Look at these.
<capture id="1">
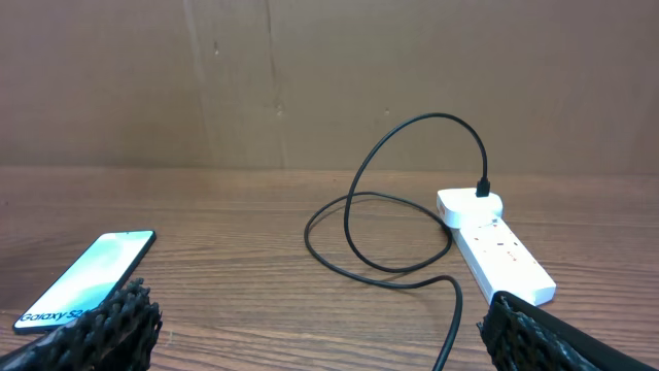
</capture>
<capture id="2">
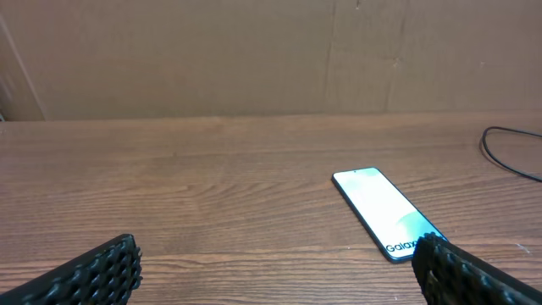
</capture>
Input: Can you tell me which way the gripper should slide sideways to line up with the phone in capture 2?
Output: right
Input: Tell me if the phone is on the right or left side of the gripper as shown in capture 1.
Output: left
